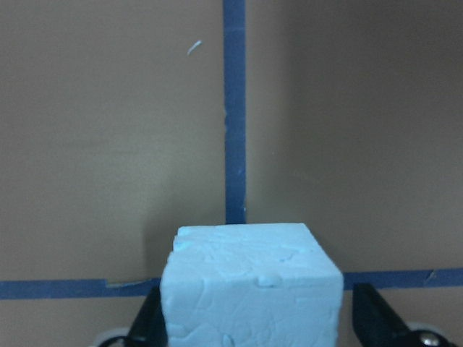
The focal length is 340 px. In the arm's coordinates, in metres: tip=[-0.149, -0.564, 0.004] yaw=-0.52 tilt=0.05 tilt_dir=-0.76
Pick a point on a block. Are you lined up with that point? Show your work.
Block: at (249, 285)
Where the gripper would land: (256, 284)
Gap right in the picture ≈ -0.008 m
Gap up in the picture ≈ 0.028 m
Picture right, in the arm's axes = (cos(yaw), sin(yaw)) = (cos(-0.52), sin(-0.52)) = (0.868, -0.497)
Picture up, in the arm's axes = (-sin(yaw), cos(yaw)) = (0.497, 0.868)
Move = gap right * picture right + gap up * picture up = -0.008 * (0.868, -0.497) + 0.028 * (0.497, 0.868) = (0.007, 0.028) m
Goal = tip + move = (-0.149, -0.564) + (0.007, 0.028) = (-0.142, -0.536) m
Length of the move = sqrt(0.007^2 + 0.028^2) = 0.029 m
Lined up (within 0.02 m)? 0.029 >= 0.02, so no
